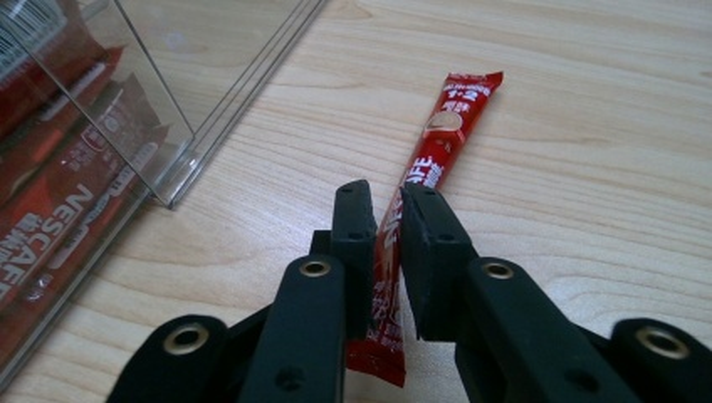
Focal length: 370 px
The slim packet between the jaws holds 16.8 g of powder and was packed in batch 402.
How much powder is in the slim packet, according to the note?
16.8 g of powder
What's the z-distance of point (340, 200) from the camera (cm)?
9.3
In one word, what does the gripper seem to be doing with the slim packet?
Grasping
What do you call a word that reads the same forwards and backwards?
A word that reads the same in both directions is called a palindrome.
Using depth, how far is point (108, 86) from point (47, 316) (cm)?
7.9
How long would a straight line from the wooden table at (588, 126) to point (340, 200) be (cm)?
13.4
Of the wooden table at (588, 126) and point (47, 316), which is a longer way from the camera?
wooden table at (588, 126)
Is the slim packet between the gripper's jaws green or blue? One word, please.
Red
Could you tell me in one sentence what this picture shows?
A black two-jawed gripper is positioned around a slim red packet on a light wood-grain surface, with a clear container of Nescafé packets off to the left.
